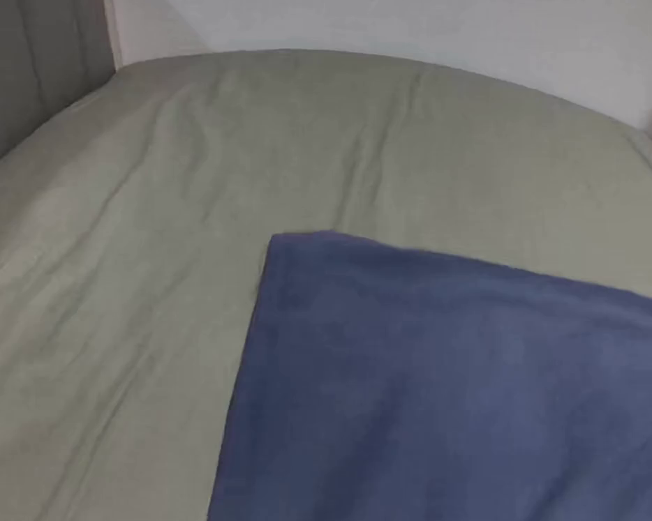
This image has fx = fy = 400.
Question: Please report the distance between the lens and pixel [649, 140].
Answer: 80.0 centimeters.

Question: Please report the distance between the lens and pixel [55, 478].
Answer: 16.2 centimeters.

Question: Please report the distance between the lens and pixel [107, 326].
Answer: 24.4 centimeters.

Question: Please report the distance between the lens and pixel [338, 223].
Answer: 33.5 centimeters.

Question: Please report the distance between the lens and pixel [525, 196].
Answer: 41.0 centimeters.

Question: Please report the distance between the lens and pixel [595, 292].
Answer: 30.1 centimeters.

